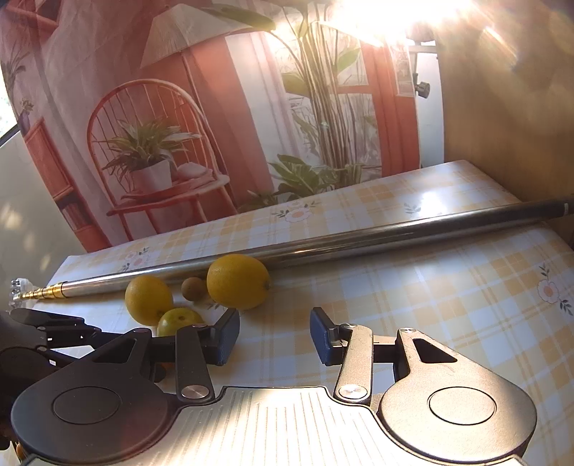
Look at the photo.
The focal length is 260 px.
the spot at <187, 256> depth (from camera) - 0.379 m
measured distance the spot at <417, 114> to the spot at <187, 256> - 0.574 m
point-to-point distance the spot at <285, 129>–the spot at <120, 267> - 0.466 m
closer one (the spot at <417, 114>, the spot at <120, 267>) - the spot at <120, 267>
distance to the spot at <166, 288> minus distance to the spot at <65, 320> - 0.077 m
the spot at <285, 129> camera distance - 0.593 m
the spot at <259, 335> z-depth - 0.241 m
